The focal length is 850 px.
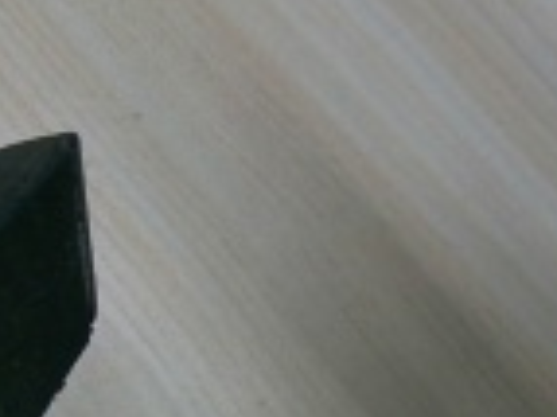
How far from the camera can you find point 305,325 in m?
0.145

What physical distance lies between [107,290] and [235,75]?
0.043 m

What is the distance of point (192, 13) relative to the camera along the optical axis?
0.509ft

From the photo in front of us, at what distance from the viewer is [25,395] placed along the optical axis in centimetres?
8.5

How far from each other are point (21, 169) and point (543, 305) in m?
0.089

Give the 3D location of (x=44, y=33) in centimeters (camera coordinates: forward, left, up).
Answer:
(15.9, 4.2, 3.3)

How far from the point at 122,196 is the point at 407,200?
1.95 inches

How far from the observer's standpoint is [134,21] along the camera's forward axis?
0.157 meters

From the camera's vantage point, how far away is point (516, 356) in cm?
13.9

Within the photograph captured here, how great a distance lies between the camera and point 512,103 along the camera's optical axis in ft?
0.471

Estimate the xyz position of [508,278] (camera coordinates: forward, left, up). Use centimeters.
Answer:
(14.0, -3.9, -1.2)

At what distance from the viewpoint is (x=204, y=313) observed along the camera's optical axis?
0.485ft

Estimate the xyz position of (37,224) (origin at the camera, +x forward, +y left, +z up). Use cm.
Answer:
(8.4, 2.3, -0.1)

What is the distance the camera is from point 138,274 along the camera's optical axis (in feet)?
0.494

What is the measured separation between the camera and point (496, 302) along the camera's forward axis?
0.140 metres
